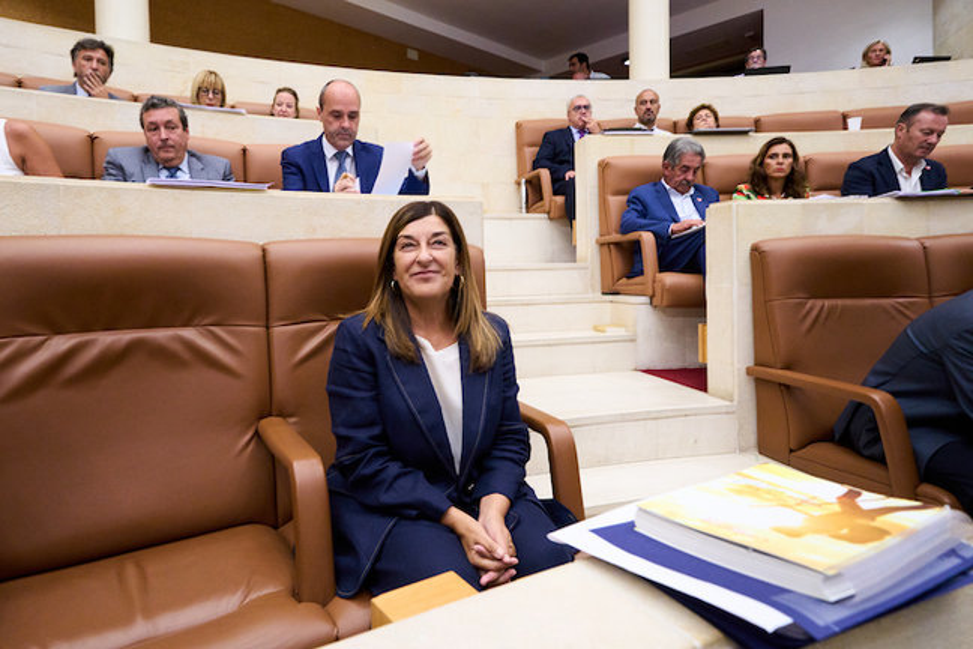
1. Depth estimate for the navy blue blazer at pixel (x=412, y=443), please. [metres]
1.77
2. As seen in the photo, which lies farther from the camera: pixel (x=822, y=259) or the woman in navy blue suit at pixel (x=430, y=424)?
pixel (x=822, y=259)
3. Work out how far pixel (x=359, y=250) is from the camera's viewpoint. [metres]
1.98
